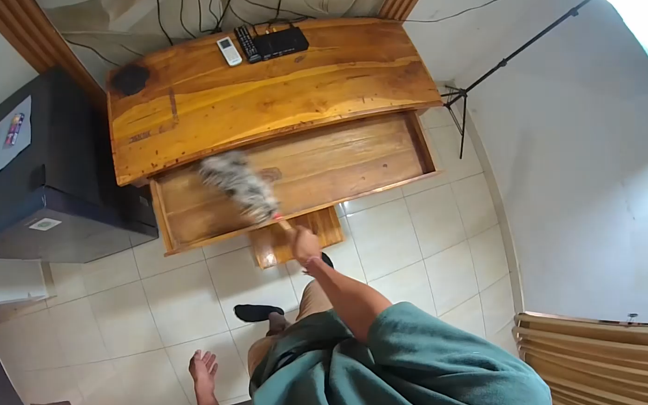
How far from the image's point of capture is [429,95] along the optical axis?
3.299 ft

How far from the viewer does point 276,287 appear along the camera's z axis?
4.631 feet

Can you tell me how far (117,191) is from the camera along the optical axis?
37.85 inches

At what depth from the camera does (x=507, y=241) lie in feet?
6.136

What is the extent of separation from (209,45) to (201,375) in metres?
1.032

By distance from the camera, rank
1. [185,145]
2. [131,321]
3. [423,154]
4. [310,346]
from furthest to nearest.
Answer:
[131,321] → [423,154] → [185,145] → [310,346]

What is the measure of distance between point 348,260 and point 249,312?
1.988 feet

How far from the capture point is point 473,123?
187.1 centimetres

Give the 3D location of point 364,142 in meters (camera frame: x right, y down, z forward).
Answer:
(0.149, -0.222, 1.034)

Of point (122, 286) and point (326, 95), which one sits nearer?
point (326, 95)

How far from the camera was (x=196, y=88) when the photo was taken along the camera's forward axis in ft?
2.631

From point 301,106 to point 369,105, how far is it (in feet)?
0.772

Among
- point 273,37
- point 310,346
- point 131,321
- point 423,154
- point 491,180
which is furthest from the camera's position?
point 491,180

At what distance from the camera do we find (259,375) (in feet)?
1.688

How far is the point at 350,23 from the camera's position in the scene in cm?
97.9

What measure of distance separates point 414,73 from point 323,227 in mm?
737

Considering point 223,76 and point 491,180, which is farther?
point 491,180

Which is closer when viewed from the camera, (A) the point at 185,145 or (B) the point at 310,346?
(B) the point at 310,346

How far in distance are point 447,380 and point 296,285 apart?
1.331m

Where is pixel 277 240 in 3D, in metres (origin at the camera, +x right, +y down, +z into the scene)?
(-0.181, 0.146, 1.092)

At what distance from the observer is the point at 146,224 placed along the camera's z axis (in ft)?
3.976

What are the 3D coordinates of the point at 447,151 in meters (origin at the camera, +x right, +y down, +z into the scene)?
(0.909, -0.388, 1.948)

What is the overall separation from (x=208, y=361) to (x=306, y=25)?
1.175 meters
